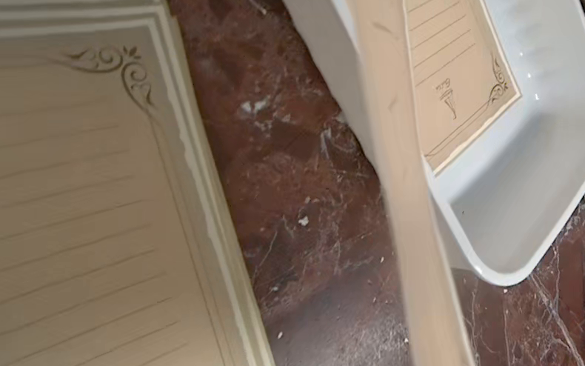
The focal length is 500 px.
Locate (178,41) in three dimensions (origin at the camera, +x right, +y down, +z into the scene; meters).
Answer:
(-0.055, -0.070, 0.292)

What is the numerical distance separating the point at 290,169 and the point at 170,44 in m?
0.091

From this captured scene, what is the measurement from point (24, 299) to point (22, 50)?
0.337ft

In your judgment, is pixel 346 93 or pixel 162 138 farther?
pixel 346 93

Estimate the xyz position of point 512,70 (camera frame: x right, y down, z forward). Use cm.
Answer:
(20.2, -9.9, 42.6)

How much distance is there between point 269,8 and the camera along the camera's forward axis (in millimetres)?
327

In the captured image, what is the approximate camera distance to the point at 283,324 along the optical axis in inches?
12.25

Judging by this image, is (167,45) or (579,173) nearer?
(167,45)

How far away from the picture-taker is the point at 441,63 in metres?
0.387

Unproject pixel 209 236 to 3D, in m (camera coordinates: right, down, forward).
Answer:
(-0.039, 0.027, 0.293)

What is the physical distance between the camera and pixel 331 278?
0.328 m

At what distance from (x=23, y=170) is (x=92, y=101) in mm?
40

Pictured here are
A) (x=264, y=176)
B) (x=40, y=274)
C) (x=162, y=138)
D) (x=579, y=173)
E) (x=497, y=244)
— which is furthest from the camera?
(x=579, y=173)

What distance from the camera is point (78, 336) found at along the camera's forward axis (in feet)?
0.871

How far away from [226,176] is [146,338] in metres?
0.086

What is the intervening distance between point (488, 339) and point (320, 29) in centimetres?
26.8

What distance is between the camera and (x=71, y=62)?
0.275 metres

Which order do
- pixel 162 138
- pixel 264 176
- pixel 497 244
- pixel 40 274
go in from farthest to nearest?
pixel 497 244
pixel 264 176
pixel 162 138
pixel 40 274

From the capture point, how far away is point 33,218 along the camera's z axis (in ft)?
0.861

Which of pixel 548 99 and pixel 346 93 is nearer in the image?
pixel 346 93

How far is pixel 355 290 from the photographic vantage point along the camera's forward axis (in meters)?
0.335

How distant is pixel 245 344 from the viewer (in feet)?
0.968
